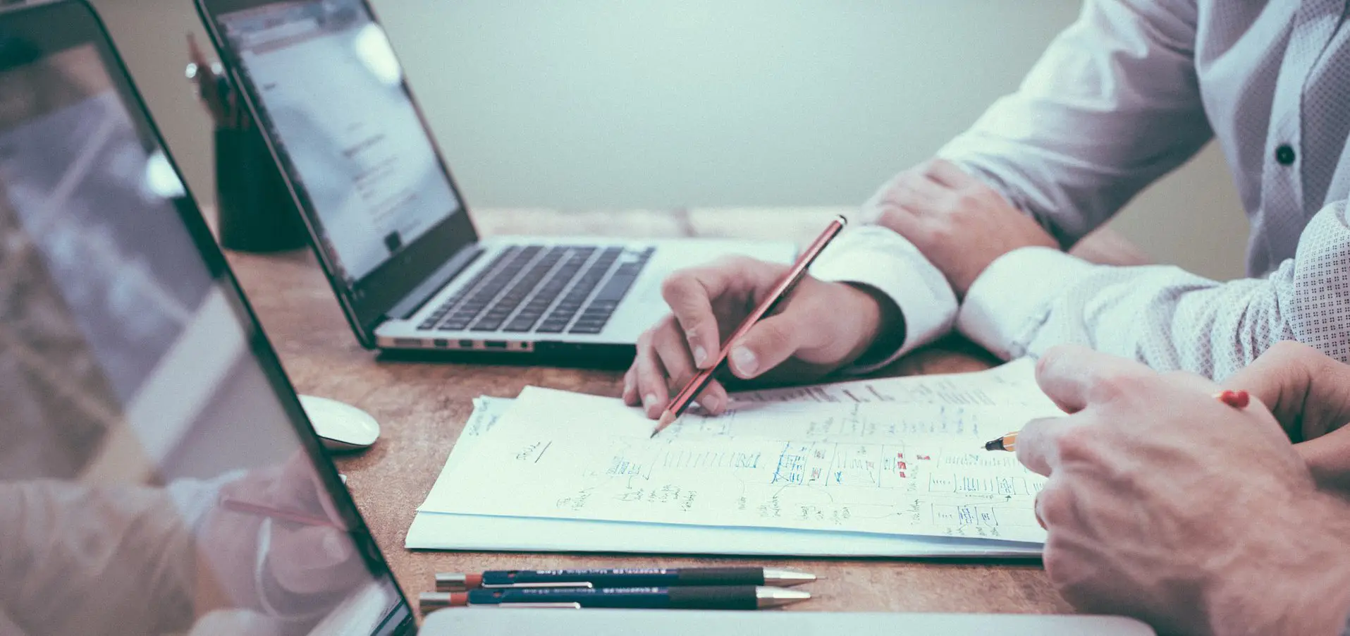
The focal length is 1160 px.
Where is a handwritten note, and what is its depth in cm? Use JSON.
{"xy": [749, 463], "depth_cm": 47.8}
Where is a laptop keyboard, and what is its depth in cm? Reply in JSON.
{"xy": [541, 292], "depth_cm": 67.3}
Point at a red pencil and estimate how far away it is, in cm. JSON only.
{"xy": [749, 321], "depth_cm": 55.0}
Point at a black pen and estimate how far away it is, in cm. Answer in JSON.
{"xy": [617, 598], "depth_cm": 39.1}
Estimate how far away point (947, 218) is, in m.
0.685
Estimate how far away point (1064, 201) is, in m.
0.749
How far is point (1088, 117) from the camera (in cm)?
75.2
